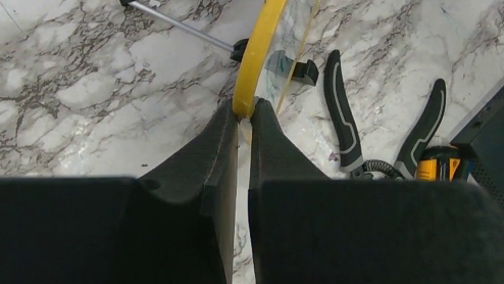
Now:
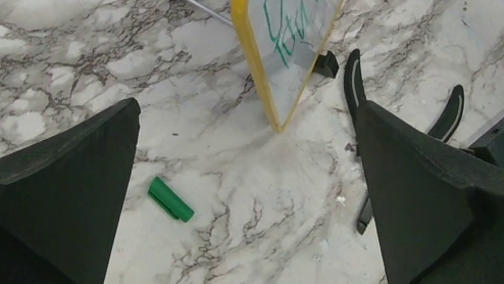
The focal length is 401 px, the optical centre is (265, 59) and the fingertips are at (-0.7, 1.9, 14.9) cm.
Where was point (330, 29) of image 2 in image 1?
[306, 29]
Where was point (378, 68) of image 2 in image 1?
[358, 68]
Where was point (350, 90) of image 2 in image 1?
[332, 97]
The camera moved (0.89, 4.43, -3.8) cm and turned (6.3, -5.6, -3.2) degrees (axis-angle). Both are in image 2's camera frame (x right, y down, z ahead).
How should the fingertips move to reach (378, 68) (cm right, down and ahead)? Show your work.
In image 1: (358, 68)
Lens distortion: small
With the camera's turn undone = (358, 68) rotated by (-6.3, 5.6, 3.2) degrees = (400, 120)
Disparity in y = 120 − 68 = 52 px
Pixels from centre = 120 − 59 = 61 px
Depth = (focal length × move down − pixels from centre × move ahead) / disparity = (401 × 4.43 − 61 × (-3.8)) / 52 = (1776.43 − (-231.8)) / 52 = 2008.23 / 52 = 38.6 cm
Right of the camera = (x − centre x) × depth / focal length = (378 − 265) × 38.6 / 401 = 10.9 cm
Down from the camera = (y − centre y) × depth / focal length = (68 − 59) × 38.6 / 401 = 0.9 cm
Offset = (right, down, depth) − fingertips = (10.9, 0.9, 38.6) − (-0.7, 1.9, 14.9) = (11.6, -1.0, 23.7) cm
Would closing now pinch that exact spot? no
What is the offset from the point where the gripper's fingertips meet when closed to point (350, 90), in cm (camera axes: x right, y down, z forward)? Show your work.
In image 1: (332, 97)
Lens distortion: small
With the camera's turn undone = (332, 97) rotated by (-6.3, 5.6, 3.2) degrees = (371, 148)
Disparity in y = 148 − 90 = 58 px
Pixels from centre = 148 − 59 = 89 px
Depth = (focal length × move down − pixels from centre × move ahead) / disparity = (401 × 4.43 − 89 × (-3.8)) / 58 = (1776.43 − (-338.2)) / 58 = 2114.63 / 58 = 36.5 cm
Right of the camera = (x − centre x) × depth / focal length = (350 − 265) × 36.5 / 401 = 7.7 cm
Down from the camera = (y − centre y) × depth / focal length = (90 − 59) × 36.5 / 401 = 2.8 cm
Offset = (right, down, depth) − fingertips = (7.7, 2.8, 36.5) − (-0.7, 1.9, 14.9) = (8.4, 0.9, 21.6) cm
Would closing now pinch that exact spot? no
